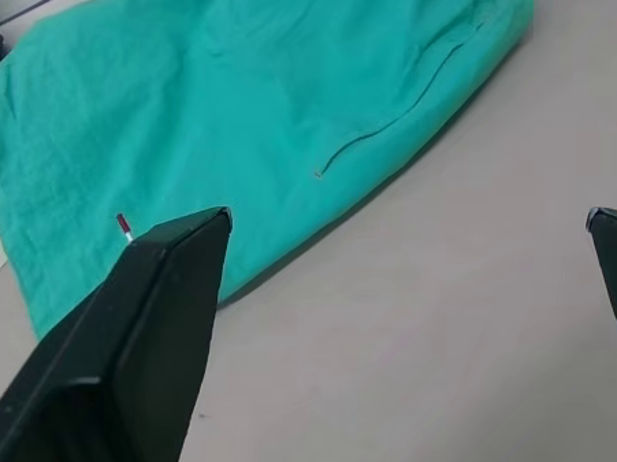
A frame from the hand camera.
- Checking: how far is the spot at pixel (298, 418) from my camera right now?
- about 0.214 metres
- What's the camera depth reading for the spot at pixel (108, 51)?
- about 0.336 metres
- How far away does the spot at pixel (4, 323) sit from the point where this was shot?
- about 0.291 metres
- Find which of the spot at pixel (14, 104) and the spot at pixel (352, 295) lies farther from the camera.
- the spot at pixel (14, 104)
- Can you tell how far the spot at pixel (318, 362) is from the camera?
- about 0.225 metres
